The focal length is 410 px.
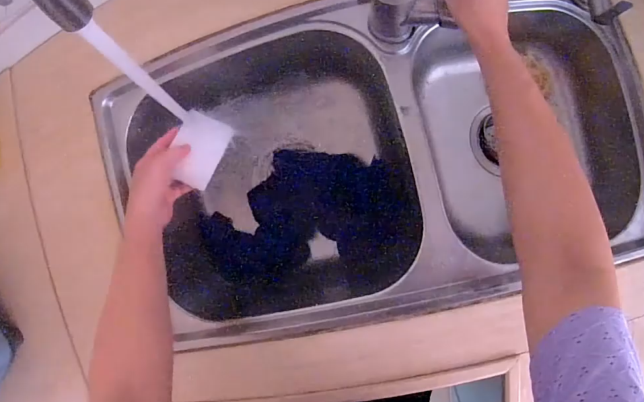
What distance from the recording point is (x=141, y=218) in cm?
40.4

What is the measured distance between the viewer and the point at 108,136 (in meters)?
0.476

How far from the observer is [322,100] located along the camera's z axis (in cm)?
60.4

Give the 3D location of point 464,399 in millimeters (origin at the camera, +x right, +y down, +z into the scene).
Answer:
(413, 514, 961)

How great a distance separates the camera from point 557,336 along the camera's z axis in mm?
226

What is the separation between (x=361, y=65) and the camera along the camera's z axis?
59.5cm

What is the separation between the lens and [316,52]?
0.599 meters

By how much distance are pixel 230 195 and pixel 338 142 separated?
18.7 cm

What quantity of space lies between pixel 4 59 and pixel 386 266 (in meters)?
0.678

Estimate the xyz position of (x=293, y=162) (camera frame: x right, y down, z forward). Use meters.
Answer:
(-0.043, -0.058, 0.610)

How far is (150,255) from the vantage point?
394mm

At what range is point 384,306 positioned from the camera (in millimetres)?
446

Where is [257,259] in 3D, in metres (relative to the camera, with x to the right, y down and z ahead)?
(-0.101, 0.092, 0.624)

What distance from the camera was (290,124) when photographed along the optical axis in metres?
0.611
